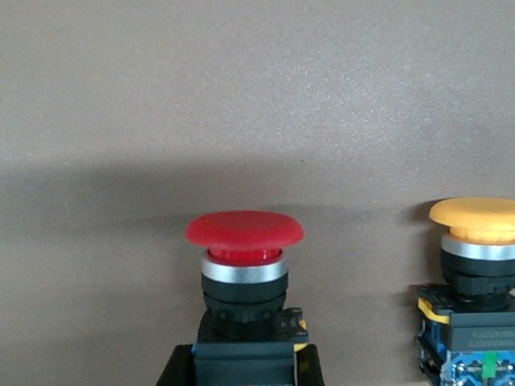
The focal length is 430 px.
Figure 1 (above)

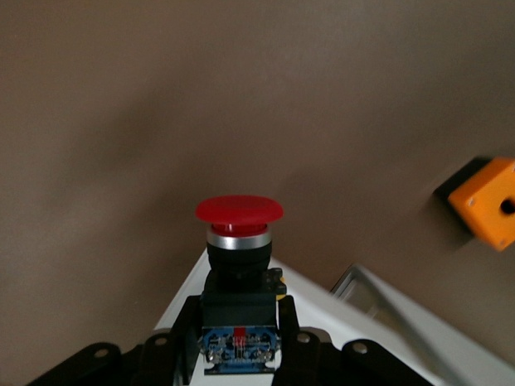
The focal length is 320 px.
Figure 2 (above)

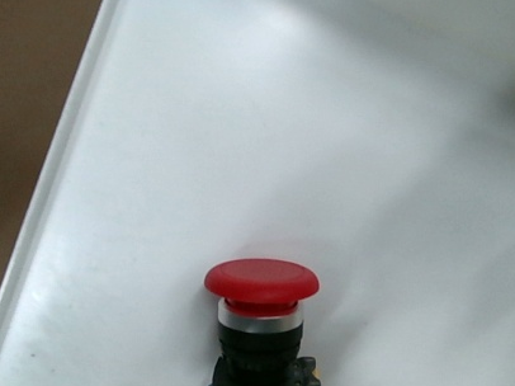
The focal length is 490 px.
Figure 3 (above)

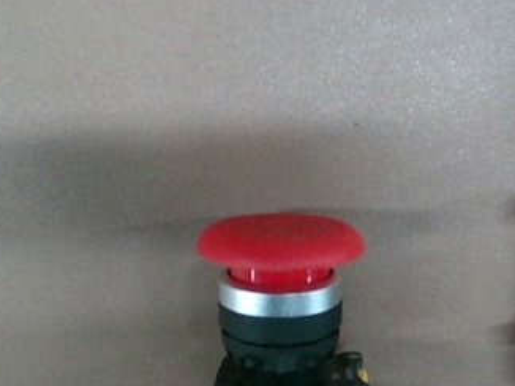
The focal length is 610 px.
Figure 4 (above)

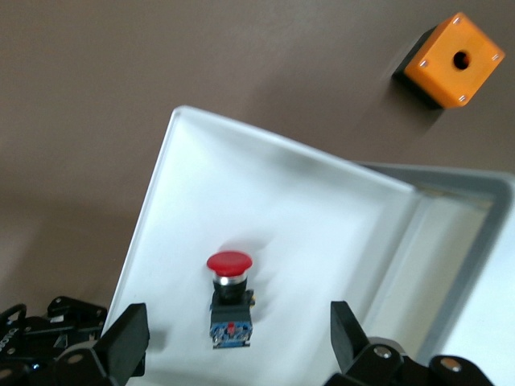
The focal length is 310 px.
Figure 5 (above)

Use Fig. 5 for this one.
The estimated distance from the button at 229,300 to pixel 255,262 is 41mm.
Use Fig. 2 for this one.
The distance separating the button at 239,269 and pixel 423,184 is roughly 353mm.
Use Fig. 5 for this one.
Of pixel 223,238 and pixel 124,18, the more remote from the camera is pixel 124,18.
